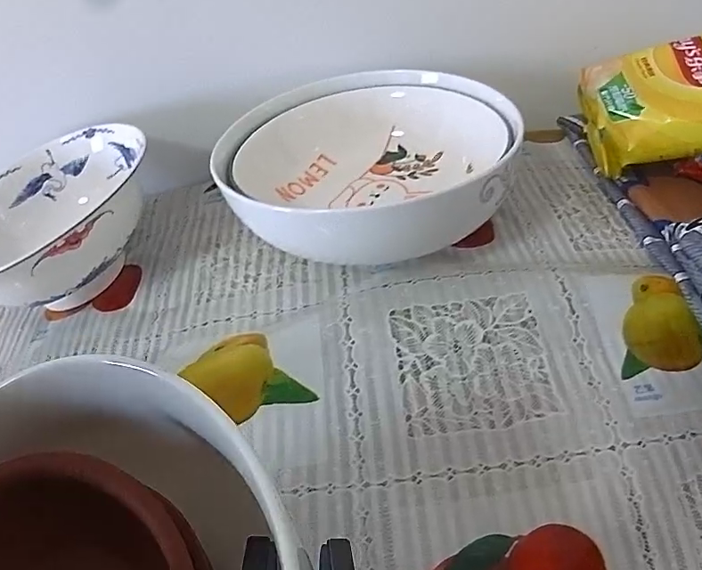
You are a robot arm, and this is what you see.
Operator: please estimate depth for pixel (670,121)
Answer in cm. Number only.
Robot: 31.8
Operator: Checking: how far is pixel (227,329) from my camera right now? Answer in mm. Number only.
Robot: 317
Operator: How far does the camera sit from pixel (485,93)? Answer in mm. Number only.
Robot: 360
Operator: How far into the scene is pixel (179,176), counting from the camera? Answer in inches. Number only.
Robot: 18.3
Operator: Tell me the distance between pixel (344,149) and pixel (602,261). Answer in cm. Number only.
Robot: 20.3
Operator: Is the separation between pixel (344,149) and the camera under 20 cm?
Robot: no
